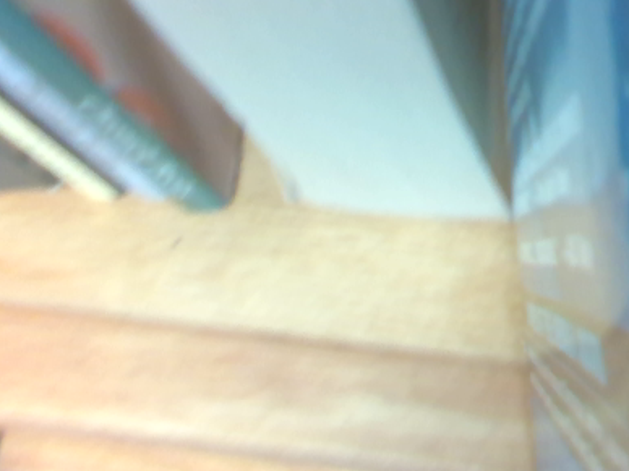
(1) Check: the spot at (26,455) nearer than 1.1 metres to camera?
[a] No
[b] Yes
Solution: b
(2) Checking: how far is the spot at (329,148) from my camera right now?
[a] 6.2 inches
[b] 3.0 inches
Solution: a
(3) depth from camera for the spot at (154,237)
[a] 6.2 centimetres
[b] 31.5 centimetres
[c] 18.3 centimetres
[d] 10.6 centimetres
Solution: c
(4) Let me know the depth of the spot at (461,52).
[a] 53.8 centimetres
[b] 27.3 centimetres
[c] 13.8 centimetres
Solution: c
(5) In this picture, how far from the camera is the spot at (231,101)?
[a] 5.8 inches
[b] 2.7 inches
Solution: a
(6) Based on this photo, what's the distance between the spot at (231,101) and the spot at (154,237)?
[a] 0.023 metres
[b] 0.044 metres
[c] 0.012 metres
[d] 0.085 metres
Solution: b
